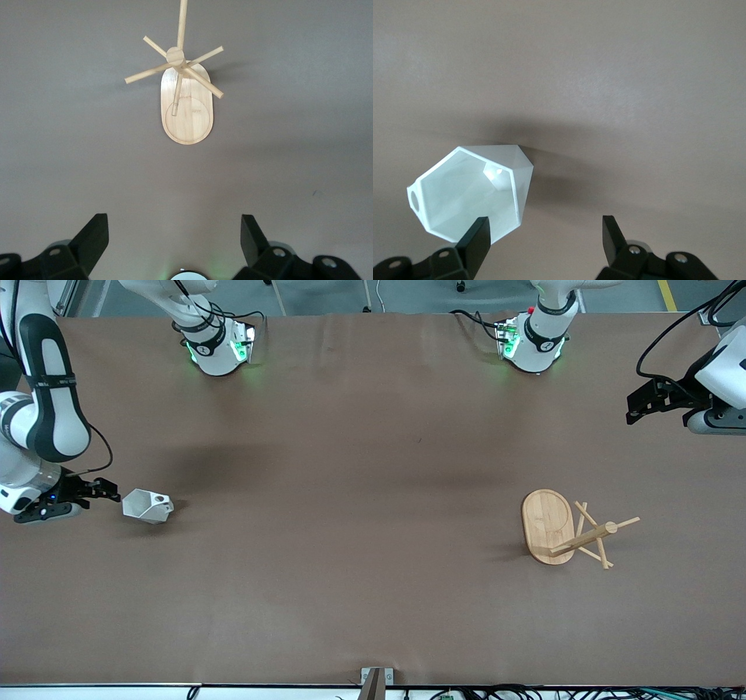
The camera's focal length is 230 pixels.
Which is at less depth: pixel (495, 239) or the cup @ (472, 196)? Answer: Pixel (495, 239).
Which is nearer to the camera, would you say: pixel (595, 204) or pixel (513, 227)? Answer: Pixel (513, 227).
In the actual world, pixel (595, 204) is how far from the cup @ (472, 196) (inches)? Answer: Approximately 5.6 inches.
How far are pixel (495, 239) and pixel (583, 221) from each other (inches)? Answer: Approximately 5.2 inches.
I'm trying to tell which is farther from the camera, pixel (583, 221) or pixel (454, 251). Answer: Pixel (583, 221).
What distance is pixel (579, 189) from the camera at (inches)? Answer: Approximately 10.7 inches.
